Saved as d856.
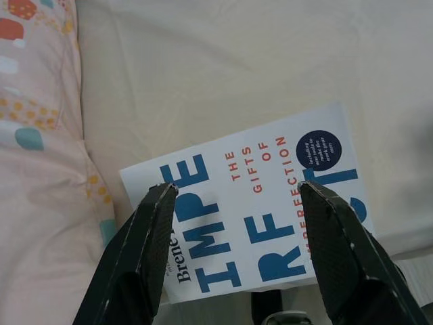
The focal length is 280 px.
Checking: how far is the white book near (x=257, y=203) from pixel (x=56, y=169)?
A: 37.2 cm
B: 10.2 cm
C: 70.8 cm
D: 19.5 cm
D
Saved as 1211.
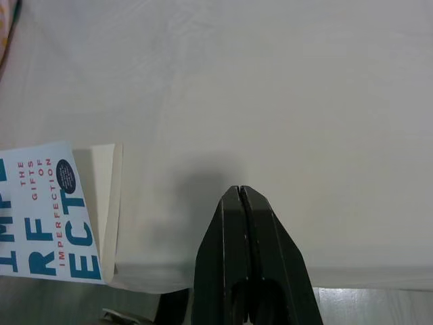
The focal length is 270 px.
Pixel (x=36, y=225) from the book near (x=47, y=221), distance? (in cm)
1.5 cm
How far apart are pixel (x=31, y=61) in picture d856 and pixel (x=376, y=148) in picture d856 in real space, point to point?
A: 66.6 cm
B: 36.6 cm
B
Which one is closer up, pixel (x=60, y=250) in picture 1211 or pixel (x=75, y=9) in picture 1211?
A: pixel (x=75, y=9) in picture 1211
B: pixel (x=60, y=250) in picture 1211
B
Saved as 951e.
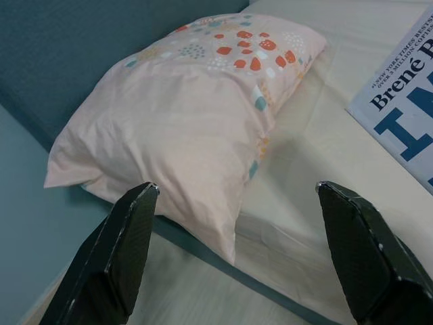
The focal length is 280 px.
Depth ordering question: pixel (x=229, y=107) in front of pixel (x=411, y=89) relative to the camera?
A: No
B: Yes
A
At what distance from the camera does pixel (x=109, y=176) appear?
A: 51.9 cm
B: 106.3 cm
A
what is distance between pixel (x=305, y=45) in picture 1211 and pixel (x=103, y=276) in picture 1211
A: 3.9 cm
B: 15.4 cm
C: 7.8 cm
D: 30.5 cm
D
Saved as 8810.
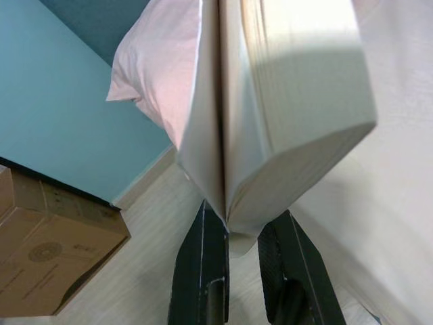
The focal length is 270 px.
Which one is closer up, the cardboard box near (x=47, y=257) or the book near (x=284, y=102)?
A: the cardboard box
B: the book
B
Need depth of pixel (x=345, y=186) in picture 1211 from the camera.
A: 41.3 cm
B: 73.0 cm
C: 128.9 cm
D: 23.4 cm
D
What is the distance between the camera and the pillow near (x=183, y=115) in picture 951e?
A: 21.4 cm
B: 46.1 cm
B
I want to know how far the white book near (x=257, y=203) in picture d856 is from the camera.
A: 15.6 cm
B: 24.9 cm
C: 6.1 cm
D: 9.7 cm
B
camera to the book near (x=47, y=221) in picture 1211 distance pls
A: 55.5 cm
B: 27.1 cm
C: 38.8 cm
B
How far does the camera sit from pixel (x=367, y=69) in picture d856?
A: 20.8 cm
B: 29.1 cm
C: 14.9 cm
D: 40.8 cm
B
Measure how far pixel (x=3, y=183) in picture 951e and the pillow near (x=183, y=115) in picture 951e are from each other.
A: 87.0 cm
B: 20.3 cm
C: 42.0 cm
C
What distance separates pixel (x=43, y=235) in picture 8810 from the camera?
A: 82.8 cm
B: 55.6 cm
A
